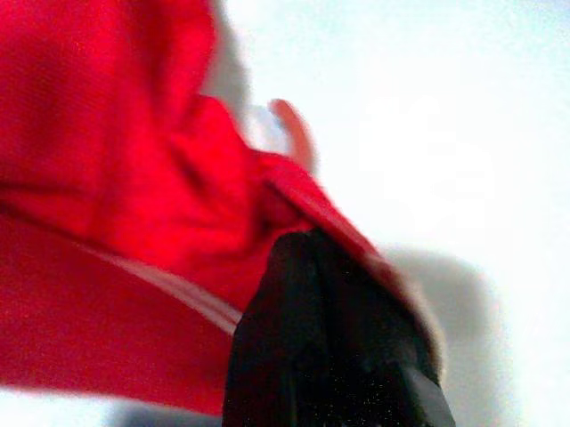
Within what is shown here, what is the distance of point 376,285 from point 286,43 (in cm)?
14.1

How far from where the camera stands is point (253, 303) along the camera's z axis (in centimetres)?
6.9

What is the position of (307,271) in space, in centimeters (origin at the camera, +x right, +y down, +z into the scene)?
(0.4, 1.3, 7.2)

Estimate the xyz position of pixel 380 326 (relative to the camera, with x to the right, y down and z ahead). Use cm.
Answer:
(1.6, 2.0, 6.1)

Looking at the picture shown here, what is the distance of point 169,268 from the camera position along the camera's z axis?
11.5cm

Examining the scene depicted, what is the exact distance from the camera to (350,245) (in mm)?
77

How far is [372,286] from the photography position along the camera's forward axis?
68 mm

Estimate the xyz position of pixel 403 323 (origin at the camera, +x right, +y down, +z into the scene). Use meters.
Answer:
(0.021, 0.020, 0.063)

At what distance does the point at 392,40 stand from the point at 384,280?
0.558 ft

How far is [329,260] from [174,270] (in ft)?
0.201

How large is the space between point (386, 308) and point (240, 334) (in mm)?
27

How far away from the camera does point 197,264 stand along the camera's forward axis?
11.4 centimetres

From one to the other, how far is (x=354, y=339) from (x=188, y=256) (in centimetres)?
6.9

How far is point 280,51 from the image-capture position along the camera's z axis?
6.60 inches

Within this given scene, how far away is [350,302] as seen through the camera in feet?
0.214

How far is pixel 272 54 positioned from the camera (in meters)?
0.165

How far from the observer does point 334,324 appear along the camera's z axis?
65mm
